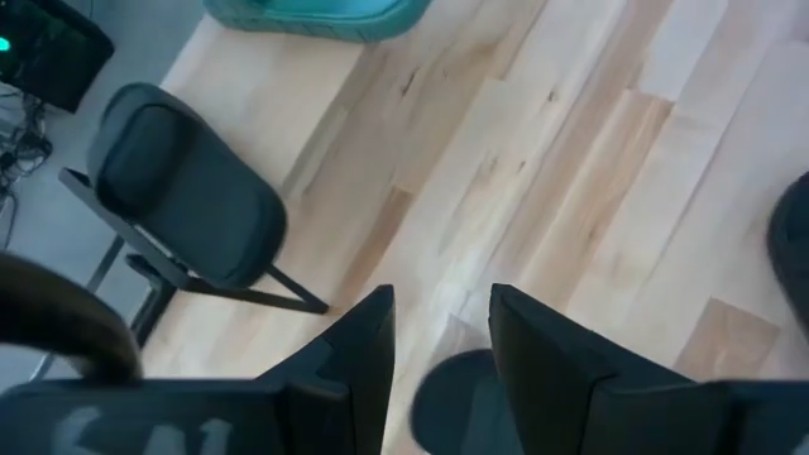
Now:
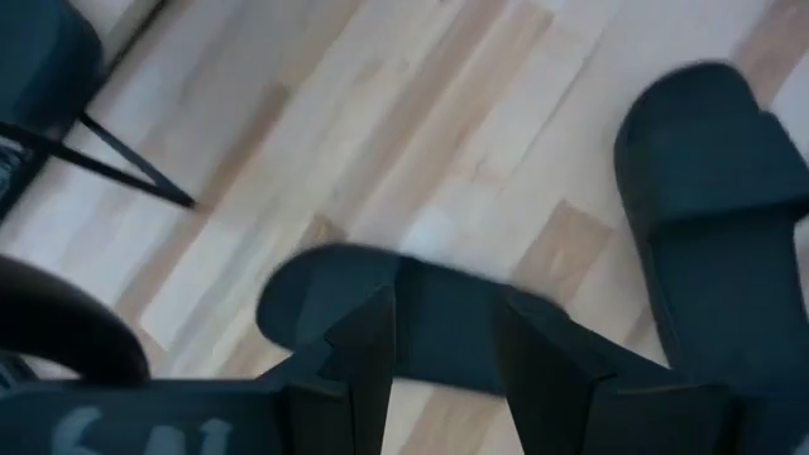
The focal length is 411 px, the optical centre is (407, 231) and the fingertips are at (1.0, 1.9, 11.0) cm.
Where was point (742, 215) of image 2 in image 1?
out of view
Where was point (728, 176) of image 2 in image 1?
out of view
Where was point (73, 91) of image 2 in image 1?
[268, 250]
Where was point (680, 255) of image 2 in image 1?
out of view
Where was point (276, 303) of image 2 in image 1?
[429, 417]
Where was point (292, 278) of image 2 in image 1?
[444, 389]
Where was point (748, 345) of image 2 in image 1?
out of view
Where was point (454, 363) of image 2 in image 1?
out of view
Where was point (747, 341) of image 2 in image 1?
out of view
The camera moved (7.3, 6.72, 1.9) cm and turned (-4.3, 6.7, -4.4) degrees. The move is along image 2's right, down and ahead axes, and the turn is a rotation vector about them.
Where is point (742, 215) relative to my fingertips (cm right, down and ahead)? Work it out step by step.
In image 1: out of view, so can't triangulate
Estimated depth ≈ 24.5 cm
Right of the camera ≈ 20.3 cm
Down from the camera ≈ -1.0 cm
Offset = (right, down, depth) − fingertips = (20.3, -1.0, 24.5) − (1.0, 1.9, 11.0) = (19.3, -2.9, 13.5) cm
If I closed now, would that point be between the fingertips? no
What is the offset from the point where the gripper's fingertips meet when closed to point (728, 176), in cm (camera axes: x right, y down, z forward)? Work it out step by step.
In image 1: out of view, so can't triangulate
Estimated depth ≈ 24.3 cm
Right of the camera ≈ 19.3 cm
Down from the camera ≈ -3.3 cm
Offset = (right, down, depth) − fingertips = (19.3, -3.3, 24.3) − (1.0, 1.9, 11.0) = (18.3, -5.2, 13.3) cm
If I closed now, would that point be between the fingertips? no
